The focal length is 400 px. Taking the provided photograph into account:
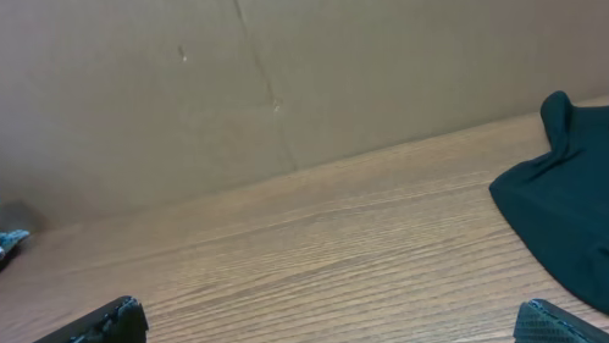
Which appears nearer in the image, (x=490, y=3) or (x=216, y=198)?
(x=490, y=3)

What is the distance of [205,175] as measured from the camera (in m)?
0.67

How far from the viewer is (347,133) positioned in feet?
2.01

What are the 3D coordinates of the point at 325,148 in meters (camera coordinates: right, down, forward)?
(0.034, -0.037, 0.628)

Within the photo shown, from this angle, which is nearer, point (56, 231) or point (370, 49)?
point (370, 49)

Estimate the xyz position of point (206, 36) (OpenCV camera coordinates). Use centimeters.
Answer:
(-13.3, -18.7, 55.5)

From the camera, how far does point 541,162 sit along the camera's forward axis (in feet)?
1.40

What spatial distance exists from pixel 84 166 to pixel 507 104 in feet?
2.25

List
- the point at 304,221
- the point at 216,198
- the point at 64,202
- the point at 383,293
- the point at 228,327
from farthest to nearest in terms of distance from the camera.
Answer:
the point at 64,202, the point at 216,198, the point at 304,221, the point at 228,327, the point at 383,293

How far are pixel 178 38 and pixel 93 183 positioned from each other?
0.31 m

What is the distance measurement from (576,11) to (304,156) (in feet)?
1.42

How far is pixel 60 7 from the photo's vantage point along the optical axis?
21.74 inches

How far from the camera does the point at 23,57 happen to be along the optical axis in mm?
593

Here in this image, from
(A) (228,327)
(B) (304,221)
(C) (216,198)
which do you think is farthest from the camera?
(C) (216,198)

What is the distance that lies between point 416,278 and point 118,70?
503 millimetres

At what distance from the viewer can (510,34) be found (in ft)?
1.72

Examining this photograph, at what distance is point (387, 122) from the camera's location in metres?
0.60

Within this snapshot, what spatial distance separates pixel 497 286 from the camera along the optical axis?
1.026 feet

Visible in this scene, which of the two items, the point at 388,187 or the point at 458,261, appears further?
the point at 388,187

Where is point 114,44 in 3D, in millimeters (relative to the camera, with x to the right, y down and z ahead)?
(-266, -178, 571)

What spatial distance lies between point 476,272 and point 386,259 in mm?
87

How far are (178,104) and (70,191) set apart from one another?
0.28m

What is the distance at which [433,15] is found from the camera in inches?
20.43
